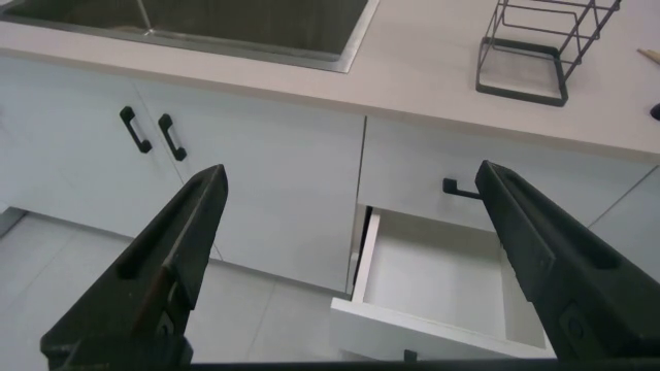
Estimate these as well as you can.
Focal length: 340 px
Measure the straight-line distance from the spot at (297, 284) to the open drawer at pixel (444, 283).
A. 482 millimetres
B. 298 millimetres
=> A
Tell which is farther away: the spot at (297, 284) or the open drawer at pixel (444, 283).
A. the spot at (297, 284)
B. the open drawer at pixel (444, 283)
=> A
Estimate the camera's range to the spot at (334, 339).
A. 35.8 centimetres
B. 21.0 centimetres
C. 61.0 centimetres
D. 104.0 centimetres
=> C
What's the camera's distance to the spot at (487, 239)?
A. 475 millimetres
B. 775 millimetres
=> B
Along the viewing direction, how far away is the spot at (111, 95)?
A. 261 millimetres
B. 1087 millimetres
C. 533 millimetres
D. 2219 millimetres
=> C
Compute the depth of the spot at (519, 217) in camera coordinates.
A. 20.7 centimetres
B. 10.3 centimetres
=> B
